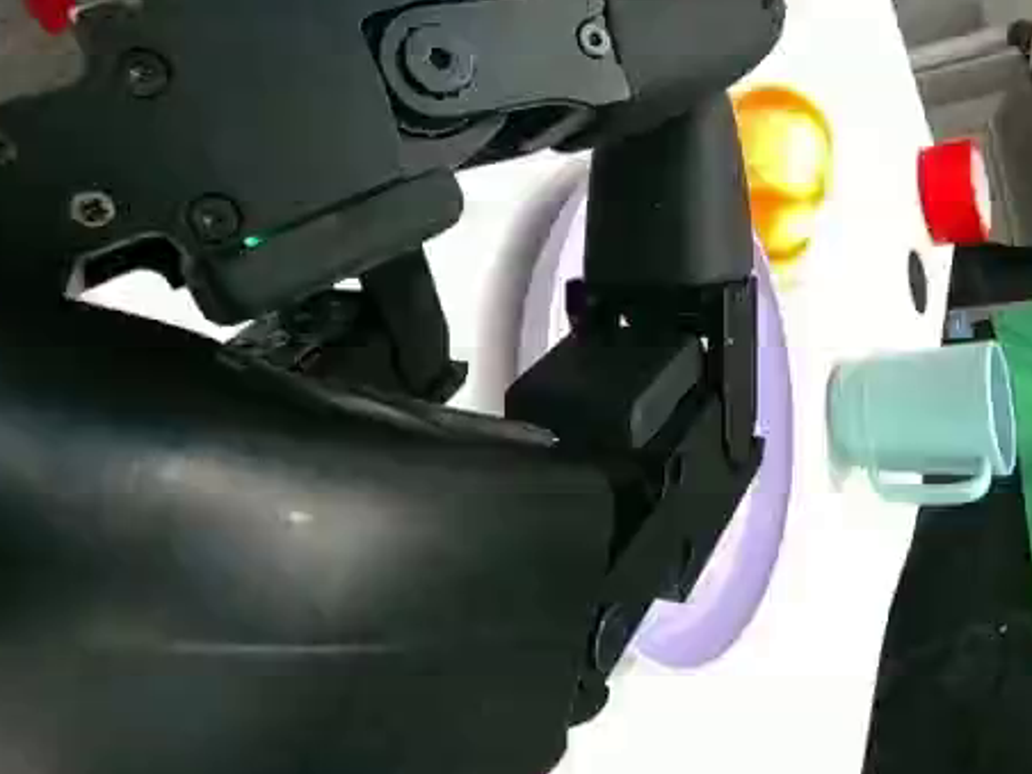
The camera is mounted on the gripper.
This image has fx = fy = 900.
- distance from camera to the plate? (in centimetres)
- 34.1 centimeters
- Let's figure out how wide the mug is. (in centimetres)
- 10.7 centimeters
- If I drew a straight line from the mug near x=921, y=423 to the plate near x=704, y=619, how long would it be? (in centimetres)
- 22.2 centimeters
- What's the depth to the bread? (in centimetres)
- 43.3 centimeters
